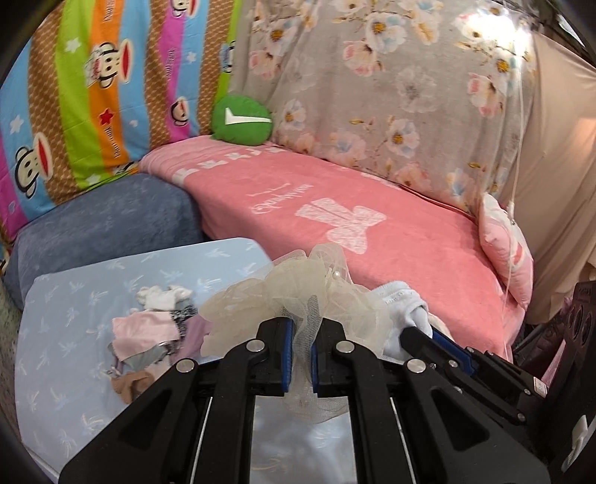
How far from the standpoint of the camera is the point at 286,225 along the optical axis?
570mm

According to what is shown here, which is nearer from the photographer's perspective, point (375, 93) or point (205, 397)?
point (205, 397)

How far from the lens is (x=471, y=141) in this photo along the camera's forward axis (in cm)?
70.7

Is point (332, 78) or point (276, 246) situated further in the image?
point (332, 78)

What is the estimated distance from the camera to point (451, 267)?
0.551m

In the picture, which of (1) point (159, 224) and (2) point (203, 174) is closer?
(1) point (159, 224)

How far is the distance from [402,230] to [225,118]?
1.035m

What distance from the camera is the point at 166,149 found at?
856mm

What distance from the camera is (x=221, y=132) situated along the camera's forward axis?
1.086 meters

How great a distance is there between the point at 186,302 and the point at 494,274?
898mm

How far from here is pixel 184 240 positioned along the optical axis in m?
0.765

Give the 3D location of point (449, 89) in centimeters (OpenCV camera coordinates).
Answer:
(60.9, -63.8, 64.5)

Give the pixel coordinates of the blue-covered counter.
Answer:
[67, 391]

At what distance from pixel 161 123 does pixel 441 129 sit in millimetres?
1230

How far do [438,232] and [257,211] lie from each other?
0.609 metres

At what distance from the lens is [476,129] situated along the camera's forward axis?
666 millimetres

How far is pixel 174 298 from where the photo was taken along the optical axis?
1.068 feet

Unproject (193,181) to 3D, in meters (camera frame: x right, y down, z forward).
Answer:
(-0.379, -0.215, 0.707)
